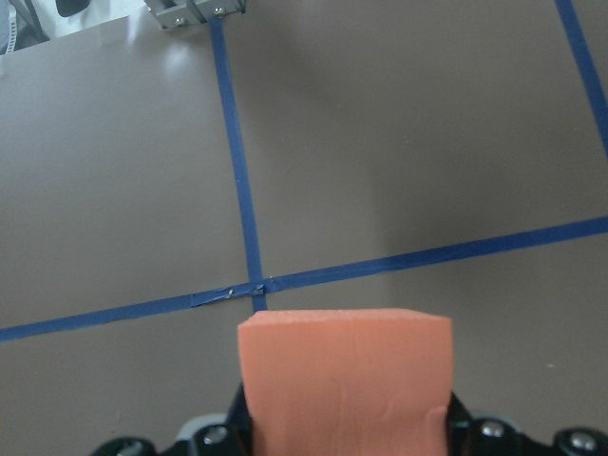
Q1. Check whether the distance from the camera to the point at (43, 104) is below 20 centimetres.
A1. No

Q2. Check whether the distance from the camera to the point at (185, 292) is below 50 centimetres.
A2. Yes

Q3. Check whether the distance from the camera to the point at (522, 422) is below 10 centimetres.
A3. No

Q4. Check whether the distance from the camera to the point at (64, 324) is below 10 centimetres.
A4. No

